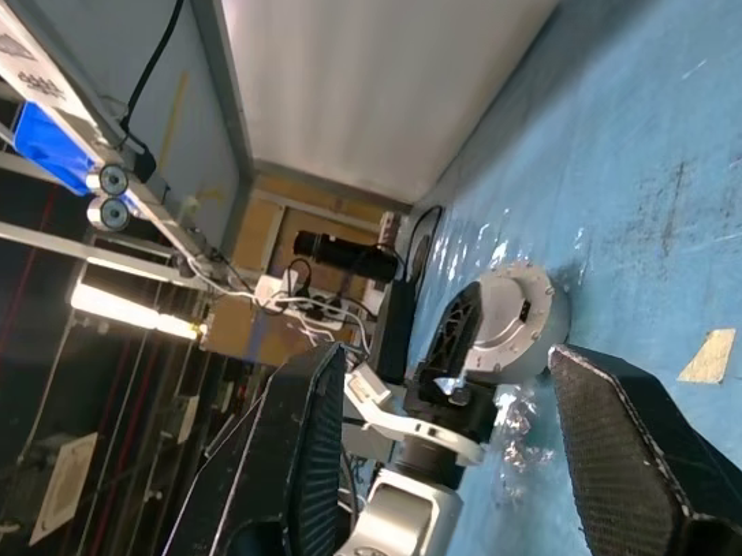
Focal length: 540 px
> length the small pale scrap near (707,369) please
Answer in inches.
around 1.1 inches
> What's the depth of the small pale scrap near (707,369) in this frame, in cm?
around 24.1 centimetres
